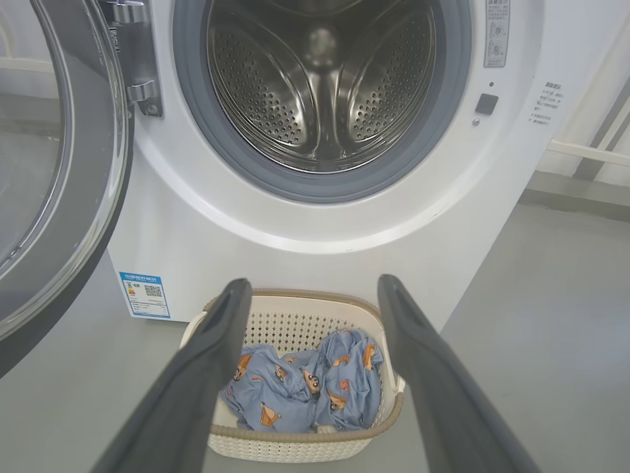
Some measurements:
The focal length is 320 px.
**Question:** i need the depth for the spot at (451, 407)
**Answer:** Approx. 0.067 m.

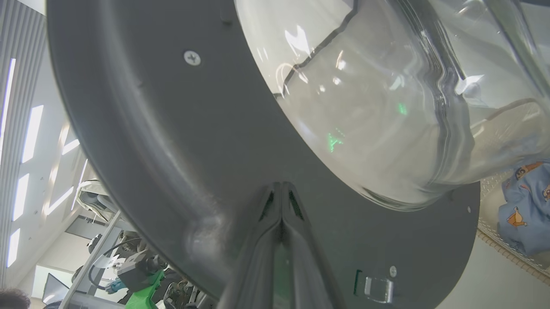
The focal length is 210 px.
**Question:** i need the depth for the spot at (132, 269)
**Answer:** Approx. 0.235 m.

